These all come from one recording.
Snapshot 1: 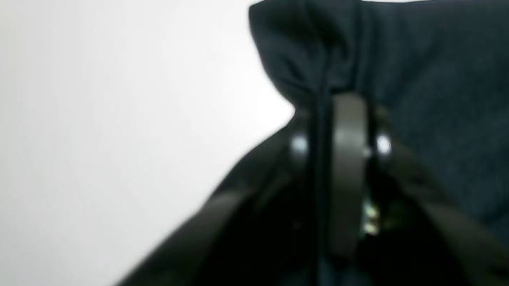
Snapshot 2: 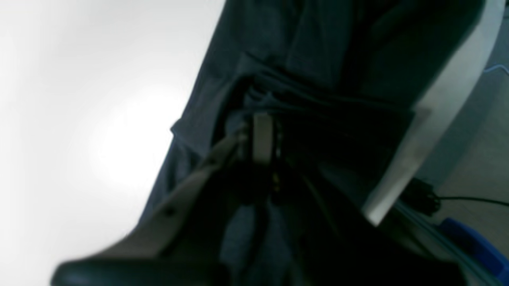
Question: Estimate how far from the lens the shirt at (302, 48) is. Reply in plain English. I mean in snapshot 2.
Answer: About 14.1 cm from the camera.

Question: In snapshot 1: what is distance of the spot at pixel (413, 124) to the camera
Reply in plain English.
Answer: Roughly 12.7 cm.

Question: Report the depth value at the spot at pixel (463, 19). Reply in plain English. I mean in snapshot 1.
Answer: The spot at pixel (463, 19) sits about 12.8 cm away.

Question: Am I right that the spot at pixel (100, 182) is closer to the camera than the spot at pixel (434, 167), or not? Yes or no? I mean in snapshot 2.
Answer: yes

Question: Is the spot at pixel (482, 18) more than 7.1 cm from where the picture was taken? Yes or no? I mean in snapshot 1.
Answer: yes

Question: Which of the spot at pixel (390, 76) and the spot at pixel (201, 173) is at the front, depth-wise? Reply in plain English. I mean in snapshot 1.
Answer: The spot at pixel (390, 76) is nearer the lens.

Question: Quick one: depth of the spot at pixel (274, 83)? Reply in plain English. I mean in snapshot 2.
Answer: Depth: 14.4 cm.

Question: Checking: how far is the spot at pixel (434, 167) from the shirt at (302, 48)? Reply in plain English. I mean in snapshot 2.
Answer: Estimated: 93.9 cm.

